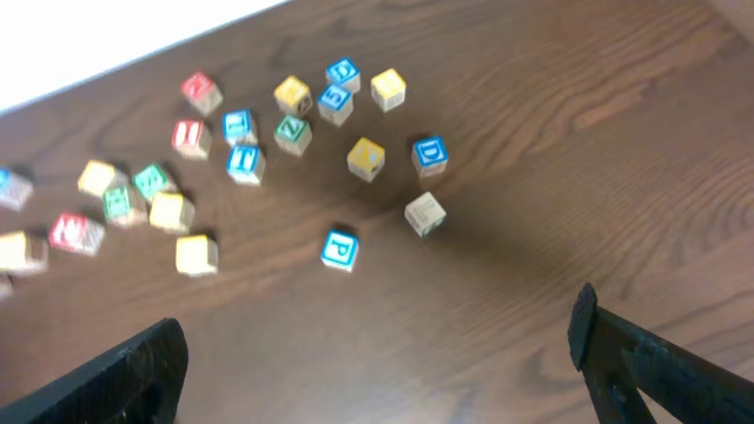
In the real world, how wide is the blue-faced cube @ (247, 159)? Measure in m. around 0.039 meters
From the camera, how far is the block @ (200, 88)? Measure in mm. around 440 millimeters
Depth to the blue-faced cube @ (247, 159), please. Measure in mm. around 407 millimeters
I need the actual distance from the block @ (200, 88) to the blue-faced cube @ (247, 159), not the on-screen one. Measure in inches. around 4.5 inches
